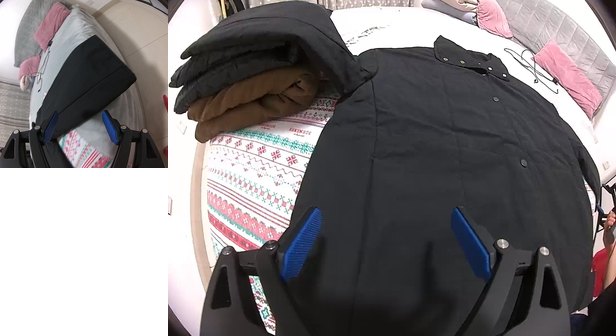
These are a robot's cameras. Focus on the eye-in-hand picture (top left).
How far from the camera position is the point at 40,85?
65.7 cm

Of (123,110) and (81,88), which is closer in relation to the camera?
(123,110)

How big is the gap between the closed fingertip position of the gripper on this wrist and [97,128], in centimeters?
4.4

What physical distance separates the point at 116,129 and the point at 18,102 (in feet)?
9.055

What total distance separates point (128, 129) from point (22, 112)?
2.697 metres

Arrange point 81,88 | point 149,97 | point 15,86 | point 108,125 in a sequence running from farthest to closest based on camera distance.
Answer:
1. point 15,86
2. point 149,97
3. point 81,88
4. point 108,125

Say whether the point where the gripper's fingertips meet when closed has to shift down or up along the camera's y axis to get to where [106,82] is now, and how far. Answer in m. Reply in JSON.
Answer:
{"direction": "up", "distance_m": 0.050}

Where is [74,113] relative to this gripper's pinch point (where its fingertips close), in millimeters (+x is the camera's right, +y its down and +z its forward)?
(-17, 14, 32)

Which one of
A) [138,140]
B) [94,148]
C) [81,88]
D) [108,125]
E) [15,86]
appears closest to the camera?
[138,140]

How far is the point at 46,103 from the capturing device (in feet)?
0.916

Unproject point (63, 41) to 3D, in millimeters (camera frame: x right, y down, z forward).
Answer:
(-114, -251, 409)

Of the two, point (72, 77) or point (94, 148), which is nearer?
point (94, 148)

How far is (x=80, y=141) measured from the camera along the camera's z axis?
13.2cm

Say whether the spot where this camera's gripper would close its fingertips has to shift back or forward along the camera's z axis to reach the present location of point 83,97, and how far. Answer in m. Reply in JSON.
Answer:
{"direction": "forward", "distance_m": 0.028}

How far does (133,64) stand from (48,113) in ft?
1.985

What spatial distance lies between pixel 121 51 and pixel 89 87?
2.002 ft

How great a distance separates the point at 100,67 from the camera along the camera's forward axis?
15.4 centimetres

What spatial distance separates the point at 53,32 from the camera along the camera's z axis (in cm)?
76.5

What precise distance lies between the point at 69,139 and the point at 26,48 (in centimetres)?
163.6

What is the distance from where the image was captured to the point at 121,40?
0.606 m

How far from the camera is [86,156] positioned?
10.8 cm

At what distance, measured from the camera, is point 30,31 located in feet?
2.832

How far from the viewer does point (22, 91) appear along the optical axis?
2045 millimetres

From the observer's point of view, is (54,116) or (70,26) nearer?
(54,116)

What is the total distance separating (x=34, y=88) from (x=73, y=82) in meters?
1.195

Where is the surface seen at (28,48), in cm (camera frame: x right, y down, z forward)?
(-104.5, -70.0, 113.3)

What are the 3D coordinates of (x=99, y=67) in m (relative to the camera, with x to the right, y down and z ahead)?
(0.031, -0.034, 0.156)
